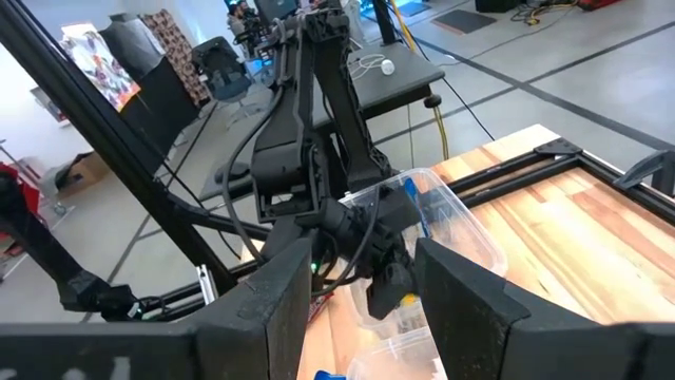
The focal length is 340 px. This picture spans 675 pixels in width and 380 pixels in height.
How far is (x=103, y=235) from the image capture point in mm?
3447

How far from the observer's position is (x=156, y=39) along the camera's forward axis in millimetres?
5105

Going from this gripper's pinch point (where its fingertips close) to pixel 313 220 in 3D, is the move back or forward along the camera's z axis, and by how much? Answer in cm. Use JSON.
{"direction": "forward", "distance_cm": 23.8}

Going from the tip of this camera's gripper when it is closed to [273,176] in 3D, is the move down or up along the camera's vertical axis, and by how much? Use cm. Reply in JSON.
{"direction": "up", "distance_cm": 3.4}

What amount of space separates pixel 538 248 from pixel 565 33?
3622mm

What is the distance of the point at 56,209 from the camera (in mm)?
4312

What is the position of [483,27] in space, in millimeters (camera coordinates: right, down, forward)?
(1847, -2037, 4192)

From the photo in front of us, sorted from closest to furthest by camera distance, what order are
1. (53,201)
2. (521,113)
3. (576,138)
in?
(576,138)
(521,113)
(53,201)

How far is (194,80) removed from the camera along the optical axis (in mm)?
5366

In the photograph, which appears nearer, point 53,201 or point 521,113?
point 521,113

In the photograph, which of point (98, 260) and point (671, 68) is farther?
point (98, 260)

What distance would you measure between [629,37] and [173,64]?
554.0cm

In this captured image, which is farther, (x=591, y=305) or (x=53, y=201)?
(x=53, y=201)

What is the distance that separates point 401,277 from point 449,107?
9.325 ft

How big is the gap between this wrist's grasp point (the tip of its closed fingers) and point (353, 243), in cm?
27.7

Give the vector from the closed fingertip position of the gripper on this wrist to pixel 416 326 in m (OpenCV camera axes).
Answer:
(0.077, 0.127, 0.258)

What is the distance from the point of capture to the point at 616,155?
1787 millimetres

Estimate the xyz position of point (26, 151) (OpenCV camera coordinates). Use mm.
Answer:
(-3752, -498, 4110)

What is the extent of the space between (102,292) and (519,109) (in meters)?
2.68

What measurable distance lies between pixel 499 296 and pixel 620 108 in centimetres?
270.8

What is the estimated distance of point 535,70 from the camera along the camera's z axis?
2.86 m

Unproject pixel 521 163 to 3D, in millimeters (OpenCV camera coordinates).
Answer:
(377, -59, 683)

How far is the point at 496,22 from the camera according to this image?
13.712 ft

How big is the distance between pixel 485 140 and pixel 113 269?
308.2 cm

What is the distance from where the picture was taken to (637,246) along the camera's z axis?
18.84 inches

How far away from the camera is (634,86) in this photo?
2.20 meters

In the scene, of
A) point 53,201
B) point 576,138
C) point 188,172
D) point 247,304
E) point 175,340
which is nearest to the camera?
point 175,340
